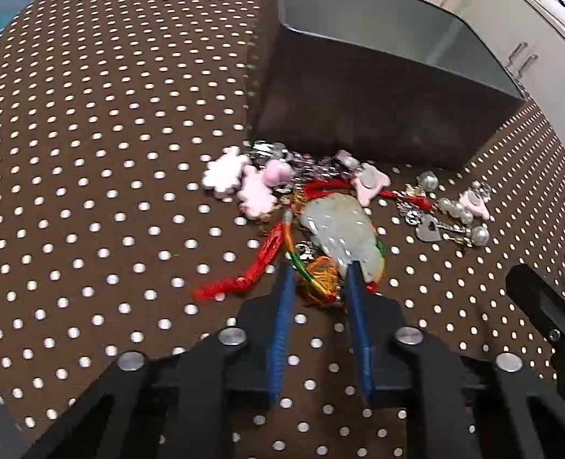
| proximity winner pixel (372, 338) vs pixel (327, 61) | Pixel (372, 338). |
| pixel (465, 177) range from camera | 19.6 cm. |
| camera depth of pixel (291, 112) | 14.3 cm. |
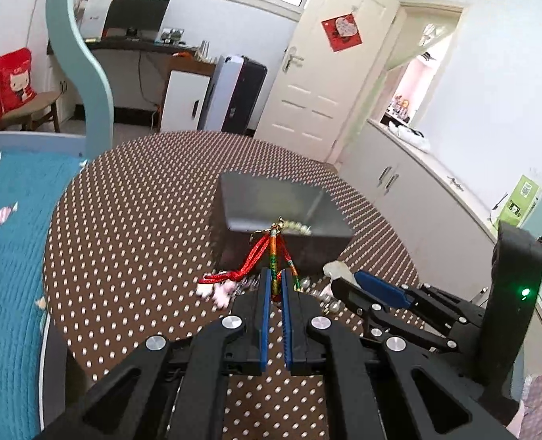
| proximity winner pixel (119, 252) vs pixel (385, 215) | Pixel (119, 252). |
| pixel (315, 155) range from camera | 251.9 cm. |
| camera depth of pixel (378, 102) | 225.6 cm. |
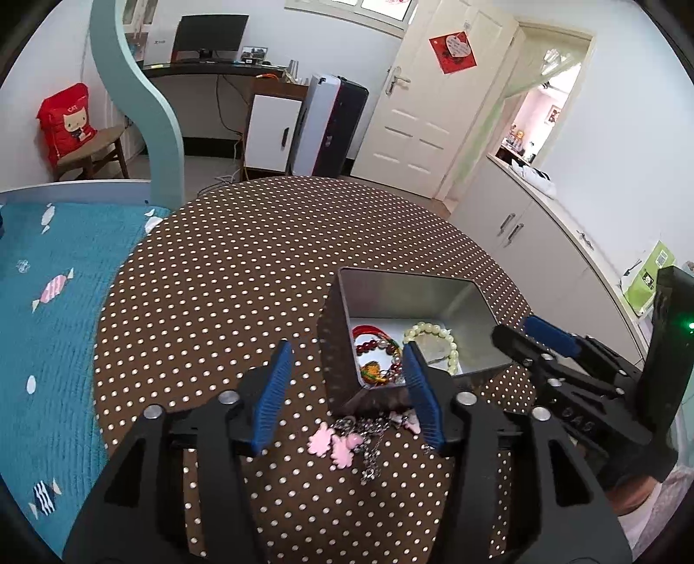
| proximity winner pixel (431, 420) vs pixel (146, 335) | Pixel (431, 420). |
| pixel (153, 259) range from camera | 22.2 cm. |
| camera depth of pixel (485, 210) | 114.8 cm. |
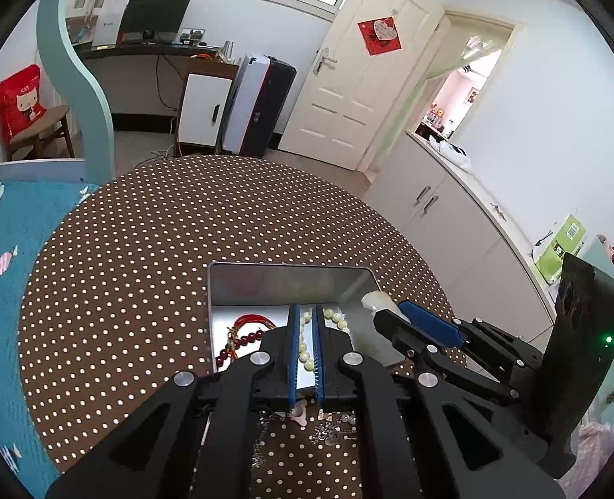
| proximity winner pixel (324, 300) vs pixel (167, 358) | Pixel (167, 358). |
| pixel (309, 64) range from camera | 159.1 cm. |
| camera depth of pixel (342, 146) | 219.1 cm. |
